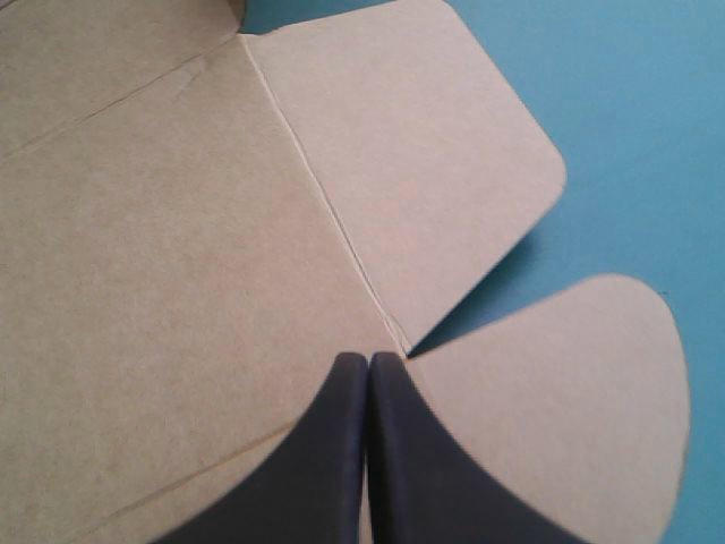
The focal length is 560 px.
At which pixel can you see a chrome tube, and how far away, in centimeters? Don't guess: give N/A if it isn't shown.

N/A

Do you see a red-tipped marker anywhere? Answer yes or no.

No.

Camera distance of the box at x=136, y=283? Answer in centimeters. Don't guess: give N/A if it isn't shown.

24.7

